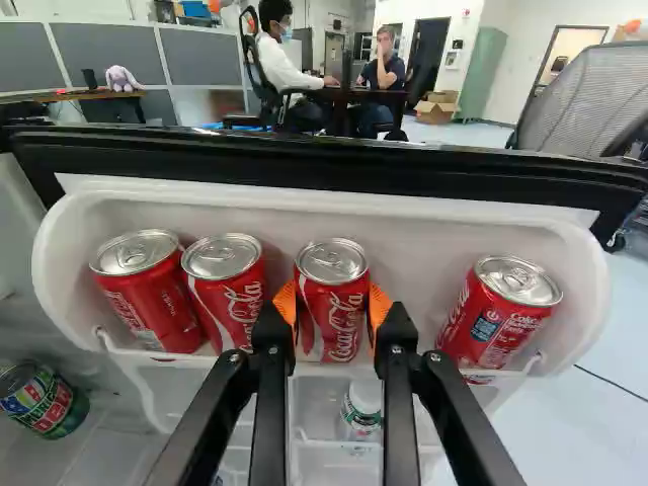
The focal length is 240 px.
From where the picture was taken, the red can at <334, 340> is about 0.2 meters away.
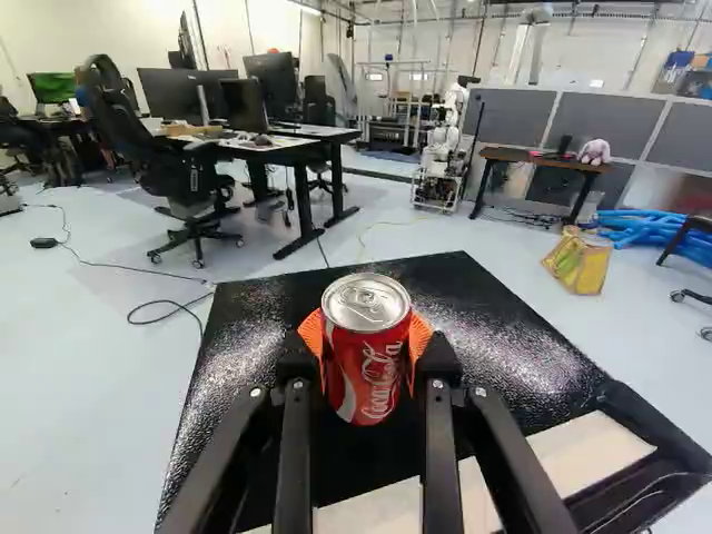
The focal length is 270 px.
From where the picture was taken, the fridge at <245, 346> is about 0.3 meters away.
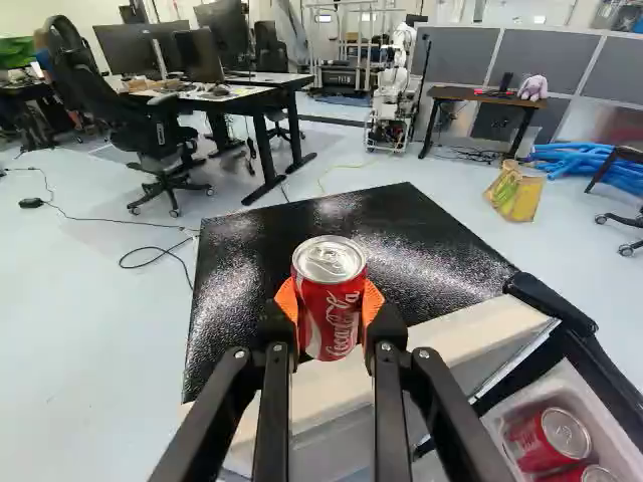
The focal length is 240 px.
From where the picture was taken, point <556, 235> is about 1.7 meters away.
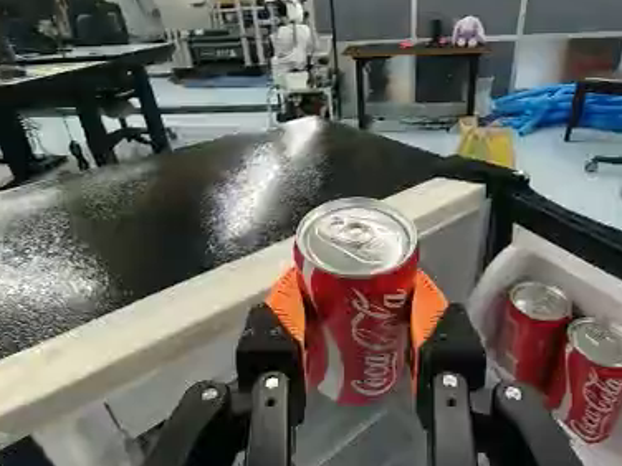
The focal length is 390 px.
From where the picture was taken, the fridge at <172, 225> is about 0.4 meters away.
